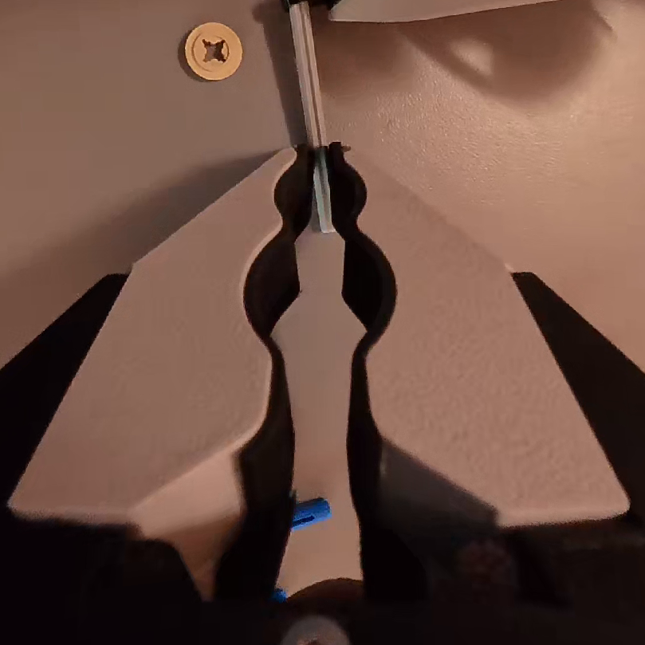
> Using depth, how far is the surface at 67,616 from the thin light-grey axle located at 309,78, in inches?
4.7
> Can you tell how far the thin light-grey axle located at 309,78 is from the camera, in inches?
5.7
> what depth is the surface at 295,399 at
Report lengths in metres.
0.171
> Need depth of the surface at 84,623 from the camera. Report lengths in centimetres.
5.6
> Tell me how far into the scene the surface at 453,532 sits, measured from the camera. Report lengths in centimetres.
7.2
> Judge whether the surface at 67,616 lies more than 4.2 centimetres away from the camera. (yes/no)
Yes
